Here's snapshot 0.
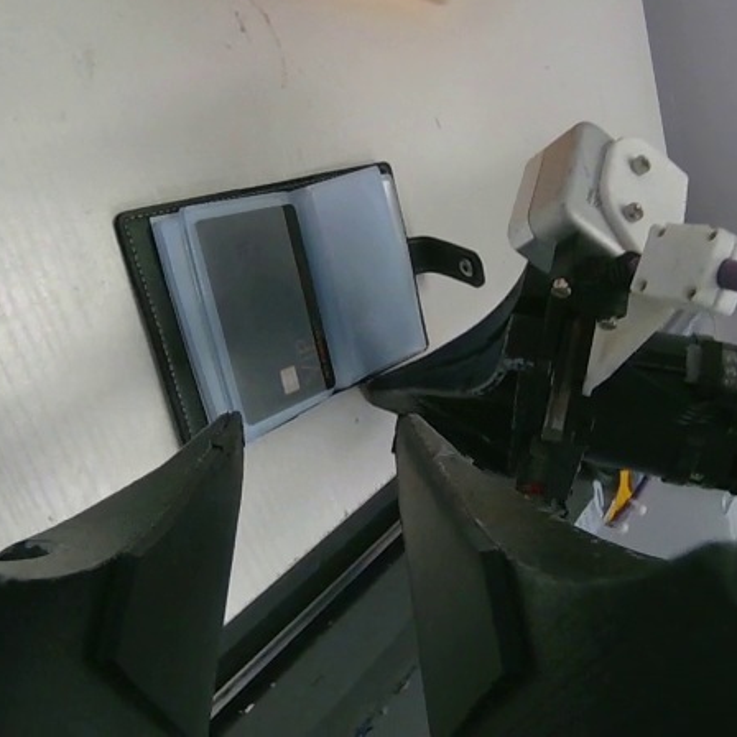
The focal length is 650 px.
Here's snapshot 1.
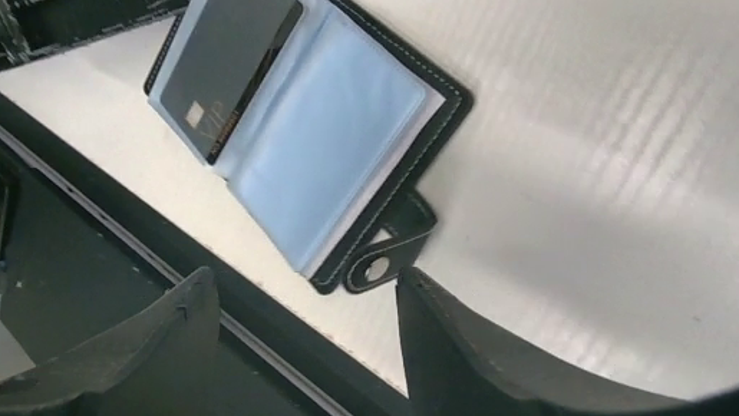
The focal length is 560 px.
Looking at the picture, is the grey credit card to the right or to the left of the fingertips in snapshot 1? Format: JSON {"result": "left"}
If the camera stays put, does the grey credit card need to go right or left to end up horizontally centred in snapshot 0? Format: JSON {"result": "right"}
